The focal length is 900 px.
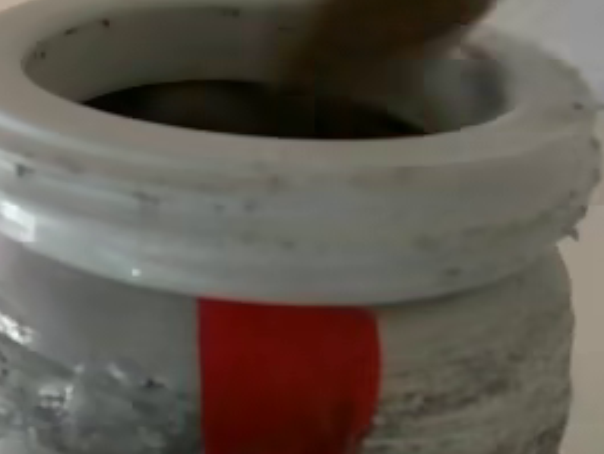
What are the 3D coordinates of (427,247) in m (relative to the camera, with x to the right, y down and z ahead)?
(0.007, 0.001, 0.055)

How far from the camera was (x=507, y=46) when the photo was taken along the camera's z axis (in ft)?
0.234

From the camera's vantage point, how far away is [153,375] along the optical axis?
0.053 meters

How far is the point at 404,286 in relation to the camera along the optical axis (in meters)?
0.055

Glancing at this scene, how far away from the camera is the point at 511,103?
0.069 metres

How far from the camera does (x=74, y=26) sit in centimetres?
6.7

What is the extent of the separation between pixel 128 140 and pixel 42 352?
0.014 metres

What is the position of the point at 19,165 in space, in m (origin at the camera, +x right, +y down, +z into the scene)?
(-0.017, -0.004, 0.053)

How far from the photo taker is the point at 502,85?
70 mm

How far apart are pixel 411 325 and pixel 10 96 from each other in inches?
1.14

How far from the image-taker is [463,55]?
0.071 metres

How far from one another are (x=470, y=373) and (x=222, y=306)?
0.053 ft

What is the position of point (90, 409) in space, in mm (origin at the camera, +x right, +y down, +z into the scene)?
(-13, 11, 53)

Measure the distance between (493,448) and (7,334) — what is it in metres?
0.032

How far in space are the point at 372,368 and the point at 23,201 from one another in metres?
0.023

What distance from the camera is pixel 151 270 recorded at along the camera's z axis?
0.053 m

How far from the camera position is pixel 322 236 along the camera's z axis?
52mm
